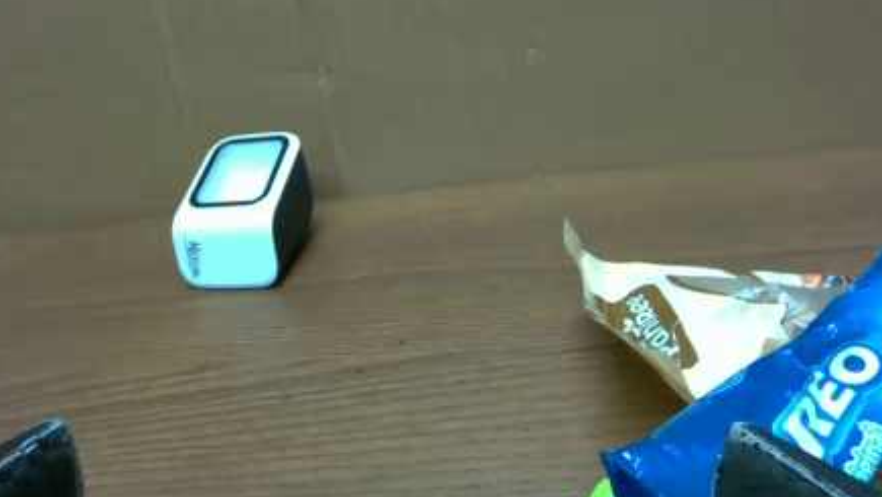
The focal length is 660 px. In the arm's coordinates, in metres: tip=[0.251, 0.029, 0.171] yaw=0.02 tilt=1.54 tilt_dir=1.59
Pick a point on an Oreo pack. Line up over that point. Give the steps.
Oreo pack: pixel (848, 402)
Spot straight below the gripper: below the image
Offset right in the image ≈ 0.136 m
Offset up in the image ≈ 0.098 m
Image right, in the arm's axes = (cos(yaw), sin(yaw)) = (cos(0.02), sin(0.02)) = (1.000, 0.020)
Image up, in the arm's axes = (-sin(yaw), cos(yaw)) = (-0.020, 1.000)
Move = offset right × image right + offset up × image up = 0.136 × (1.000, 0.020) + 0.098 × (-0.020, 1.000) = (0.134, 0.101) m
New position = tip + move = (0.251, 0.029) + (0.134, 0.101) = (0.385, 0.130) m
Distance to move = √(0.134² + 0.101²) = 0.168 m
Already lined up (within 0.02 m)? 0.168 ≥ 0.02, so no
